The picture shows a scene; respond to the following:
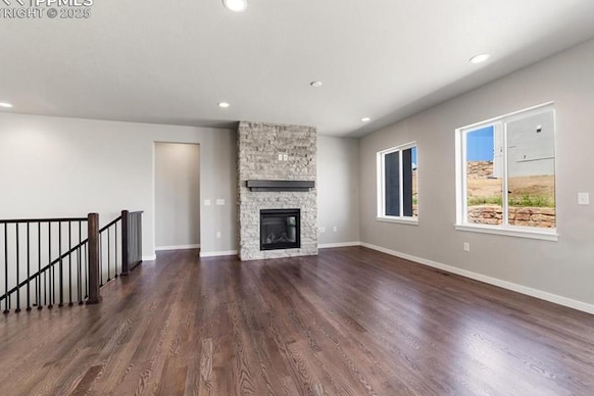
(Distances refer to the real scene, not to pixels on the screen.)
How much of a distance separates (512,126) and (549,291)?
1995 millimetres

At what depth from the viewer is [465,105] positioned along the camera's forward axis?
376cm

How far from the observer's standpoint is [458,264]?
388 cm

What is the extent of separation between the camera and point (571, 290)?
2.67m

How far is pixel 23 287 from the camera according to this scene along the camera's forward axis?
4.47 meters

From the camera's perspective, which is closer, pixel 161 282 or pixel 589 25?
pixel 589 25

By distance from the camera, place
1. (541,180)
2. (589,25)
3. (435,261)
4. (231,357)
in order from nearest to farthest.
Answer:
(231,357), (589,25), (541,180), (435,261)

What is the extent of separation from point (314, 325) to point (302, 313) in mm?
257

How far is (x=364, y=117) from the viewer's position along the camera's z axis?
4.84 metres

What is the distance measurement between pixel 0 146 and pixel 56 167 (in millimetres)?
837

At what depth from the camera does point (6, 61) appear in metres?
2.65

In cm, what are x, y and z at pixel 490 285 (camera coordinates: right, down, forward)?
(253, 115, 338)

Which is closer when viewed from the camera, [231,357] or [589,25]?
[231,357]

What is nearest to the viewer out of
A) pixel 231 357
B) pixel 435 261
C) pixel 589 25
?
pixel 231 357

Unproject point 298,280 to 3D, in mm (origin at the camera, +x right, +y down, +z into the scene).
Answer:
(15, 1186, 3655)

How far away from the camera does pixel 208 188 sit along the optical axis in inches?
210

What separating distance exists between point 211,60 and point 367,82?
193cm

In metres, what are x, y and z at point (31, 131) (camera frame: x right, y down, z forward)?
(-4.72, -1.18, 4.41)

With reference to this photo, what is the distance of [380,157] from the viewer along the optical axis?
5.88 m

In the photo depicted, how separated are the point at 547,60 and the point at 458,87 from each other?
88 cm

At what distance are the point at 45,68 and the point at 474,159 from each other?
5605 mm

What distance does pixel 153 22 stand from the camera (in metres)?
2.14
